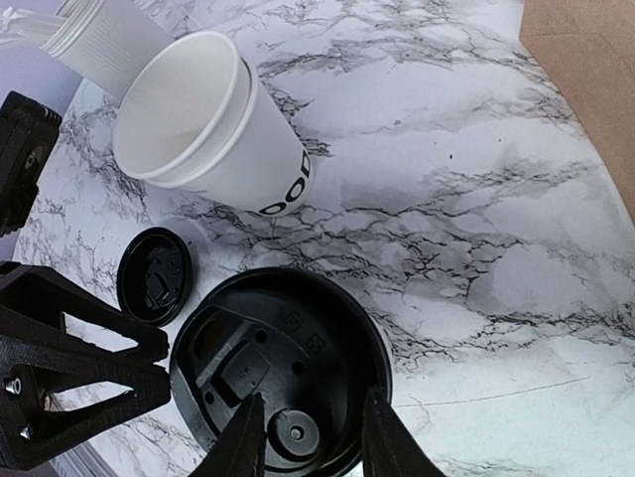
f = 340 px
The lateral correction needed for the black lid near x=155, y=277 is to the left.
The alignment correction needed for the brown paper bag near x=566, y=25 in the gripper's own frame is 7 inches right and 6 inches up.
The fingertips would draw level with the black lid near x=155, y=277 after a forward move of 7 inches.
Along the gripper's pointing direction, the brown paper bag near x=566, y=25 lies ahead of the fingertips by 5 inches.
